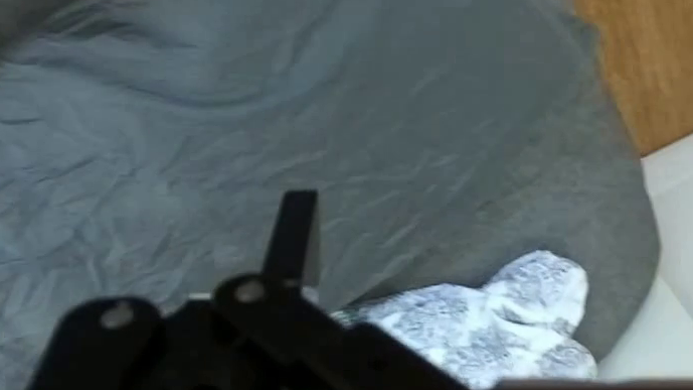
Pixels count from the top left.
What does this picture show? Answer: A black gripper is held over a wrinkled dark grey fabric surface, with a white and grey patterned soft-looking item near the bottom.
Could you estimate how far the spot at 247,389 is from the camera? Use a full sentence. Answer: The camera's distance to the spot at 247,389 comes out to 11.7 cm.
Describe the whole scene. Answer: A wrinkled grey fabric with a rounded edge fills most of the view, and a white item with a mottled grey pattern and rounded lobes lies on it near the bottom right. A black gripper reaches in from the bottom edge. A wood-coloured surface shows in the top right corner, with something plain white below it along the right edge.
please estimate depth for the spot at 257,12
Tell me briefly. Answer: The spot at 257,12 sits 52.6 cm from the camera.
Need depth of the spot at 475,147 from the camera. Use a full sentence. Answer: In this image, the depth of the spot at 475,147 is roughly 64.5 cm.
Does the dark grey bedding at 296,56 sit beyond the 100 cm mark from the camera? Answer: no
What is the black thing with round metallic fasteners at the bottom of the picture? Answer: Part of the gripper
